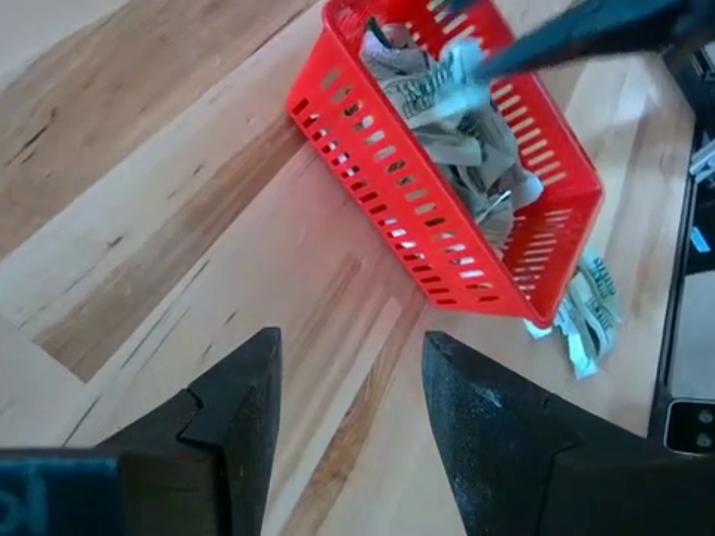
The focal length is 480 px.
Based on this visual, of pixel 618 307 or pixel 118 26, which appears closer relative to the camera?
pixel 118 26

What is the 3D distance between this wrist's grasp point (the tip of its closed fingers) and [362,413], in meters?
0.11

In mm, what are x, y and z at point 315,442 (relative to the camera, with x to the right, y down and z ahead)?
(-17, 69, 190)

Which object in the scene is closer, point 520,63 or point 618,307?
point 520,63

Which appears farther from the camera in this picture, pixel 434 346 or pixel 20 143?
pixel 20 143

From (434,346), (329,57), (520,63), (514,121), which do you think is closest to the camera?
(434,346)

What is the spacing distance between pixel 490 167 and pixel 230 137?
12.9 cm

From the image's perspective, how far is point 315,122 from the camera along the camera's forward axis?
207 millimetres

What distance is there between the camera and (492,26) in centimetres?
24.3

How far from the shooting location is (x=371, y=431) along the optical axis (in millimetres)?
208

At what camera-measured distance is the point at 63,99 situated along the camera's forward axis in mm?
158

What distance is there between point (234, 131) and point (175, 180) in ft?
0.12

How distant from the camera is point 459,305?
0.24m

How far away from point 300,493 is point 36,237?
0.426ft

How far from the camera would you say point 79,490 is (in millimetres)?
34

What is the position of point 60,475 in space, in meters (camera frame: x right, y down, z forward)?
(-0.022, 0.015, 0.033)

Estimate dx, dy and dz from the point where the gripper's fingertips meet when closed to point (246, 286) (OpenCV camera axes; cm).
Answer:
(-4.4, -1.3, 7.6)

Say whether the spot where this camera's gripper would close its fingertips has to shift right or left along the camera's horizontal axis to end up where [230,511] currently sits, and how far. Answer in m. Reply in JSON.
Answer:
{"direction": "left", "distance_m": 0.019}

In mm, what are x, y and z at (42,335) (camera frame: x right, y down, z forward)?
(-97, 21, 139)

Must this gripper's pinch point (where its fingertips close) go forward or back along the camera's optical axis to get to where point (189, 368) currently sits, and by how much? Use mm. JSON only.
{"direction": "forward", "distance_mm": 55}

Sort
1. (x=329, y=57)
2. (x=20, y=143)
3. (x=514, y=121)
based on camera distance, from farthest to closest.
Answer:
(x=514, y=121) → (x=329, y=57) → (x=20, y=143)

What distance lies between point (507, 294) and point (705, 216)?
0.62 meters

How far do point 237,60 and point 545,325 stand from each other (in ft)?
0.58

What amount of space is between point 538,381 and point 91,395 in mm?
241

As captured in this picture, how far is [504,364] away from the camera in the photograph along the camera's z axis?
0.28m

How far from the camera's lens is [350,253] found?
0.22 meters

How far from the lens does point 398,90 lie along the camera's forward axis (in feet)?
0.68
